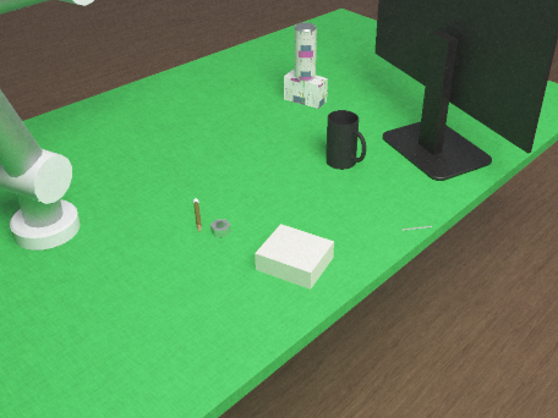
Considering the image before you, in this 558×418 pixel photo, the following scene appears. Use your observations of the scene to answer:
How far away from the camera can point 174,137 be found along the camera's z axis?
1.52 metres

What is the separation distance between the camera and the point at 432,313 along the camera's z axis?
1997 mm

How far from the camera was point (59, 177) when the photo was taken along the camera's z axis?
1174 mm

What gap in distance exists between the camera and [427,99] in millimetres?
1391

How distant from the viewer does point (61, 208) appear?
4.049 ft

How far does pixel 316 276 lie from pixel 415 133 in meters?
0.54

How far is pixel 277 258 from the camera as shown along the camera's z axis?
3.699 ft

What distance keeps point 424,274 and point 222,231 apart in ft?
3.57

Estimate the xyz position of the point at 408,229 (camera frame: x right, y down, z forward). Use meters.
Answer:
(0.246, 0.038, 1.241)

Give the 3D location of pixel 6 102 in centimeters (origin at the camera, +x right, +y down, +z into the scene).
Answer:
(-41.5, -16.6, 105.1)

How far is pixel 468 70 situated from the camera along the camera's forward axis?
1283 millimetres

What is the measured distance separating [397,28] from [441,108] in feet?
0.76

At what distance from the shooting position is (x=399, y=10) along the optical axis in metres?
1.43

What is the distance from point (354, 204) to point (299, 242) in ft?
0.66
